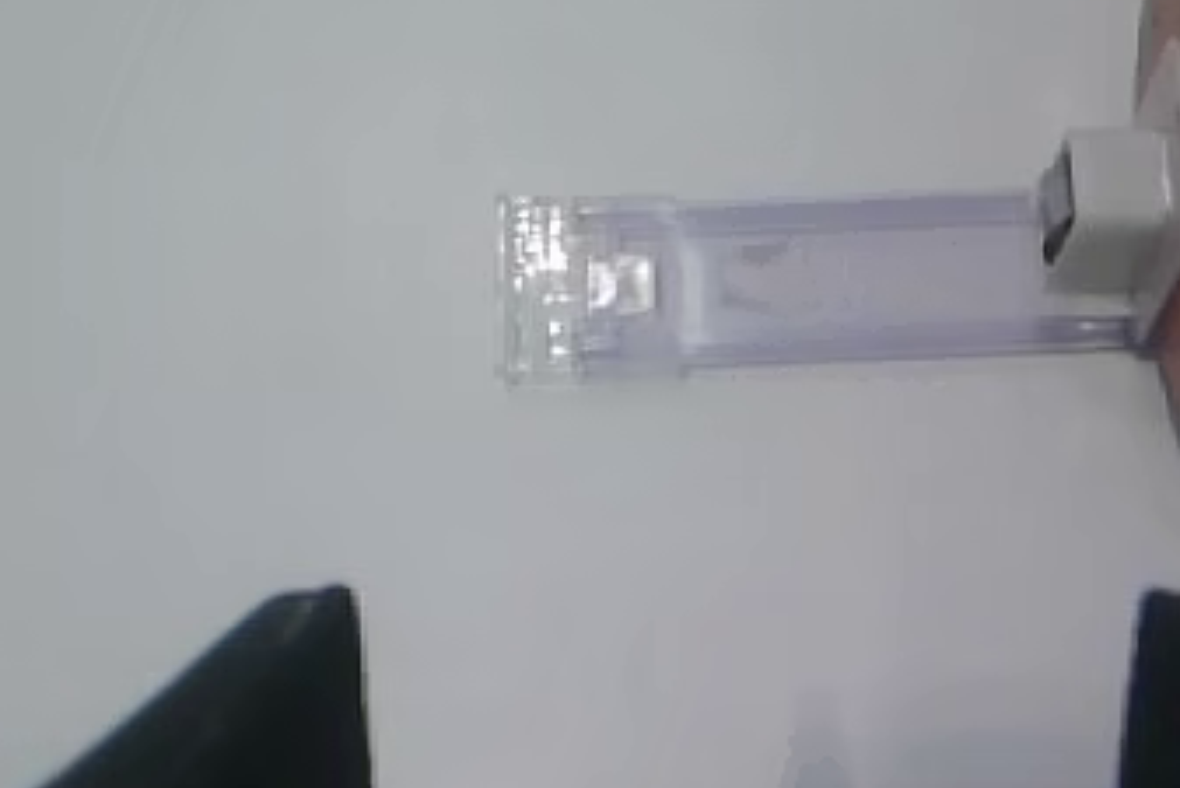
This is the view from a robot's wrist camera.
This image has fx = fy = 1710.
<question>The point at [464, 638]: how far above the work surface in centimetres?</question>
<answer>0.0 cm</answer>
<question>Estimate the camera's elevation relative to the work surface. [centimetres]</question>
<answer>32.1 cm</answer>
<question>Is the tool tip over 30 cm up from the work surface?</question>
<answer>no</answer>
